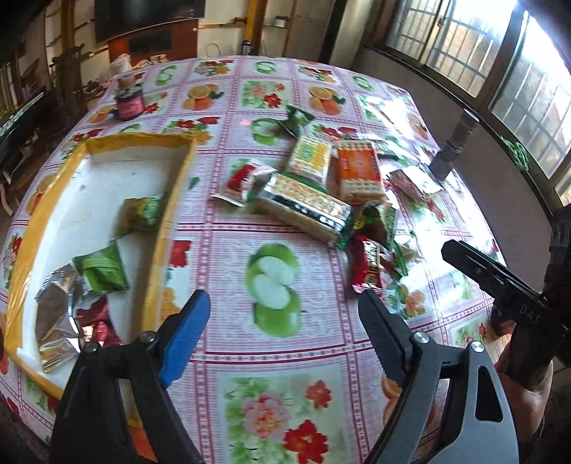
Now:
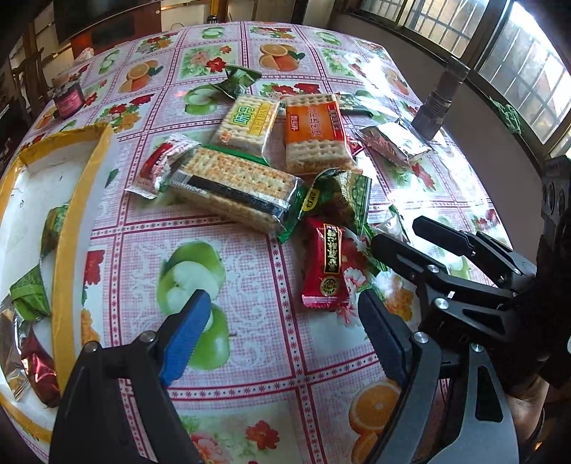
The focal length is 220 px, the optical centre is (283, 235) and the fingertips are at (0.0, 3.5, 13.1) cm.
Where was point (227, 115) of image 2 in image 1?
[294, 150]
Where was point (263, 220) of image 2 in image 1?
[328, 232]
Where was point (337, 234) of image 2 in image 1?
[376, 246]
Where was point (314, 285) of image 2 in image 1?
[361, 280]
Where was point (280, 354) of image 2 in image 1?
[337, 327]
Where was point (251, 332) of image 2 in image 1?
[317, 310]
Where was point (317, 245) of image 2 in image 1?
[363, 253]
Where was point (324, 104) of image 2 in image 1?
[366, 151]
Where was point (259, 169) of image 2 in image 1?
[323, 196]
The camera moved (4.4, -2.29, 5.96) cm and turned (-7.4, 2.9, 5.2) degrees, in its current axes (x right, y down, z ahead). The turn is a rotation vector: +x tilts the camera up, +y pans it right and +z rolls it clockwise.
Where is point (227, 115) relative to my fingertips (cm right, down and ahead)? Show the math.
Same point in image 1: (294, 150)
Lens distortion: too large to triangulate
Estimated depth ≈ 18.3 cm
Right of the camera ≈ -5.3 cm
Down from the camera ≈ -11.5 cm
From the fingertips = (right, down, depth) - fingertips = (-5.3, -11.5, 18.3) - (0.0, 3.5, 13.1) = (-5.3, -15.0, 5.2) cm
Between the fingers? no
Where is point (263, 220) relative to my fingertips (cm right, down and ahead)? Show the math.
Same point in image 1: (328, 232)
Lens distortion: small
Without the rotation = (328, 232) rotated by (7.4, -2.9, -5.2) degrees = (315, 200)
Disparity in x = 315 - 263 = 52 px
Pixels from centre = 315 - 283 = 32 px
Depth = (focal length · move right - pixels from centre · move ahead) / disparity = (220 · 4.4 - 32 · 5.96) / 52 = (968 - 190.72) / 52 = 777.28 / 52 = 14.9 cm
Right of the camera = (x - centre x) · depth / focal length = (263 - 283) · 14.9 / 220 = -1.4 cm
Down from the camera = (y - centre y) · depth / focal length = (220 - 235) · 14.9 / 220 = -1.0 cm
From the fingertips = (right, down, depth) - fingertips = (-1.4, -1.0, 14.9) - (0.0, 3.5, 13.1) = (-1.4, -4.5, 1.8) cm
Between the fingers? no
